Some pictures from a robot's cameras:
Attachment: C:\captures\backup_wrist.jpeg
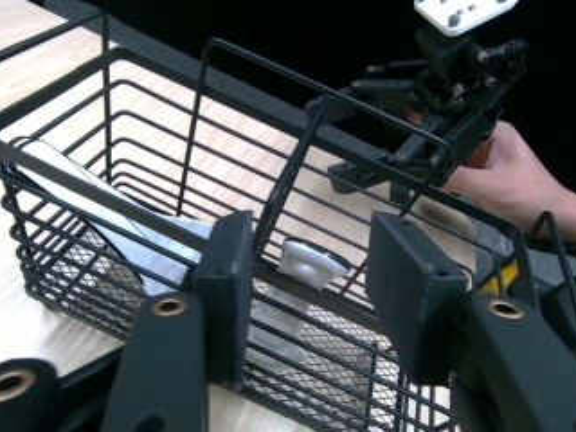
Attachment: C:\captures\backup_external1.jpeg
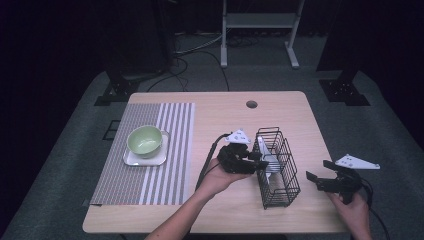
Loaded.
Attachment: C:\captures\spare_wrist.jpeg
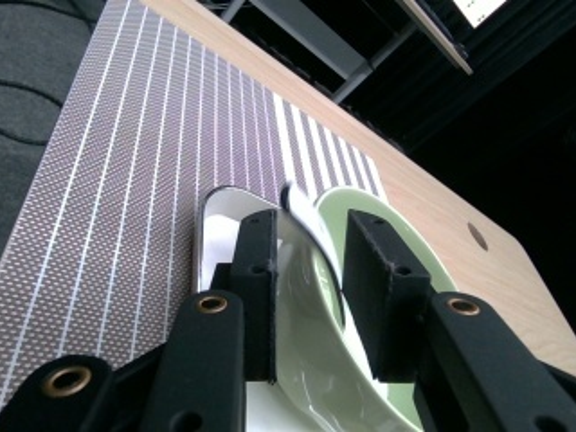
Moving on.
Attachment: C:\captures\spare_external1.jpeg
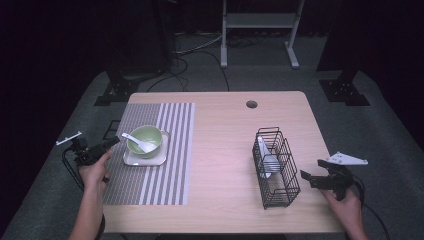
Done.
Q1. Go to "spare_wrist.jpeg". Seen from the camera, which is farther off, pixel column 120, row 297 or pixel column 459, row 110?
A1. pixel column 459, row 110

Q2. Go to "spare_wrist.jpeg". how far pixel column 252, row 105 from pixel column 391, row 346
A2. 28.2 centimetres

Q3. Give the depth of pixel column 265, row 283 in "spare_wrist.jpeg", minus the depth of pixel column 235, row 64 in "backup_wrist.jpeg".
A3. -128.3 centimetres

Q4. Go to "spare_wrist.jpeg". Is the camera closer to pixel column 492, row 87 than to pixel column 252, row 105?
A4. no

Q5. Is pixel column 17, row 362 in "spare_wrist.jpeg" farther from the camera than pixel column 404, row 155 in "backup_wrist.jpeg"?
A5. no

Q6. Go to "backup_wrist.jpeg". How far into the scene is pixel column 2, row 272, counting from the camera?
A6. 22.1 centimetres

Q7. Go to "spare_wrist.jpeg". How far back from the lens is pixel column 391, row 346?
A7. 8.0 centimetres

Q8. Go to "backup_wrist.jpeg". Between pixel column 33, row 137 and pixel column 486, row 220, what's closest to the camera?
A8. pixel column 33, row 137

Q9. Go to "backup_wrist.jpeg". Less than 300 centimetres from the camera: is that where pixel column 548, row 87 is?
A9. yes

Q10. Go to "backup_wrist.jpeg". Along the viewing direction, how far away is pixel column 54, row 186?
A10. 13.7 centimetres

